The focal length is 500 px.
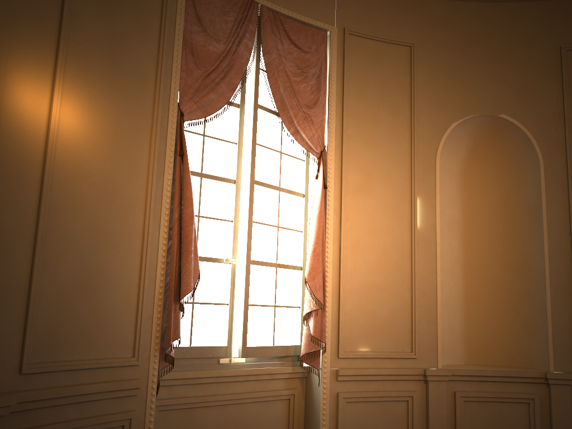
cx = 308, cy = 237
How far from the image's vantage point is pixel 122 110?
3.01 m

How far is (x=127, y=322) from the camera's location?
294 cm

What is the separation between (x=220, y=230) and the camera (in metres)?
3.73

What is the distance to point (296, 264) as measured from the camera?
13.4 feet

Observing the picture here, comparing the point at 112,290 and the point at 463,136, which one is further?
the point at 463,136

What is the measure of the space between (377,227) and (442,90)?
1.44 meters

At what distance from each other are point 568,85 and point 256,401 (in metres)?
3.84

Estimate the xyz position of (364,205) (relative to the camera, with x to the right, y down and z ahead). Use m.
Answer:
(0.47, -0.27, 4.17)

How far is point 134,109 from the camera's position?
10.1ft

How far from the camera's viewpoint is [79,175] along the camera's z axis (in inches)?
108

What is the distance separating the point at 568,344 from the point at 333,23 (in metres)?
3.38

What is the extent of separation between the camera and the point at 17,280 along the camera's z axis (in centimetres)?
242

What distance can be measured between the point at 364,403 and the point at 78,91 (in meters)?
2.98

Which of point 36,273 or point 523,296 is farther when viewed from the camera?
point 523,296

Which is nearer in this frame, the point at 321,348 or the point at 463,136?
the point at 321,348

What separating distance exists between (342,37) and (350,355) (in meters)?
2.71

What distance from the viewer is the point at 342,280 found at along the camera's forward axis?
3976 millimetres

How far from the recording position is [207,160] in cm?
373

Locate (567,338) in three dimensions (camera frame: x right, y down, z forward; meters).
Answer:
(2.16, 0.84, 4.13)

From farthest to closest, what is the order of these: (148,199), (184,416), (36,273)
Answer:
(184,416), (148,199), (36,273)

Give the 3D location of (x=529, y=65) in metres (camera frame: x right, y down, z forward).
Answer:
(2.02, -1.58, 4.55)

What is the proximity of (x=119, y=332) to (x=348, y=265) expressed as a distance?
1.86 metres

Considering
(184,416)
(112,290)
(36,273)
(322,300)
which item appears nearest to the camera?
(36,273)
